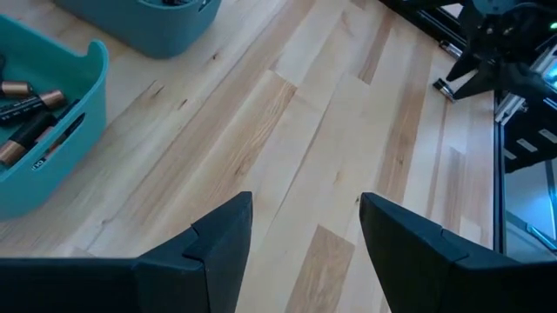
In the wrist cam, what up/down offset separates the end effector's pointing axis from the copper-topped battery near x=14, y=89?
0.031 meters up
Left of the end effector or right of it, where's the teal bin near x=43, y=64?
Left
Which way is the copper-topped battery near x=14, y=89 from the gripper, left or right?
Left
What is the depth gap between the gripper fingertips and the copper-topped battery near x=14, y=89, along the approach direction only?
0.133 meters
From the tips of the fingers, how far forward along the approach axis is the teal bin near x=43, y=64?
0.150 meters
Determine the vertical component, in the gripper camera image, of the teal bin near x=43, y=64's offset from the gripper's pointing line.
0.051 meters up
